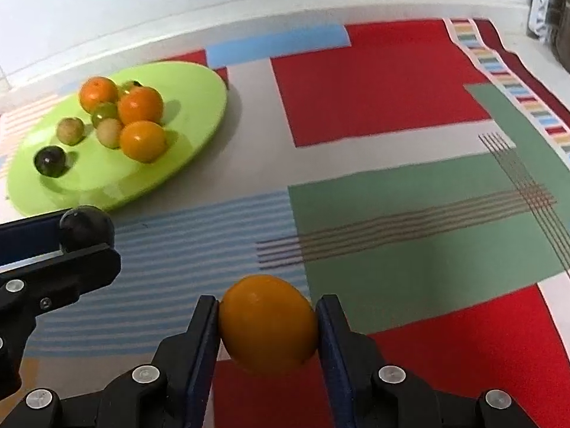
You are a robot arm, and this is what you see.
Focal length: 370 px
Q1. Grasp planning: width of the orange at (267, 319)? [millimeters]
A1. around 29 mm

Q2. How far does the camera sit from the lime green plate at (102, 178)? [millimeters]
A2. around 270 mm

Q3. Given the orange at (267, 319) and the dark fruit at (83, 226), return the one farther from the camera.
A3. the dark fruit

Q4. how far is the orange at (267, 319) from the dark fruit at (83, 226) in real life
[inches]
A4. around 3.5 in

